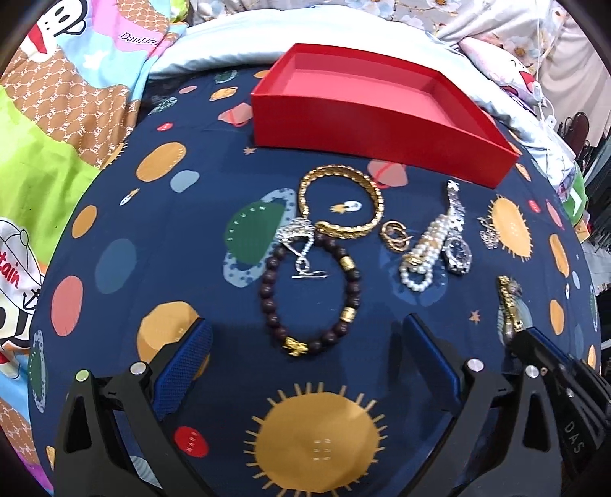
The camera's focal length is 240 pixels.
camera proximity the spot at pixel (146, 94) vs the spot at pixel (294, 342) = the spot at pixel (294, 342)
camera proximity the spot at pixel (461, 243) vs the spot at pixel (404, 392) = the spot at pixel (404, 392)
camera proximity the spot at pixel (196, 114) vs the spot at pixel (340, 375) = the spot at pixel (340, 375)
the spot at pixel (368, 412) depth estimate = 3.7 in
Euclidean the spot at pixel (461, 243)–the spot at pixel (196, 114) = 11.6 in
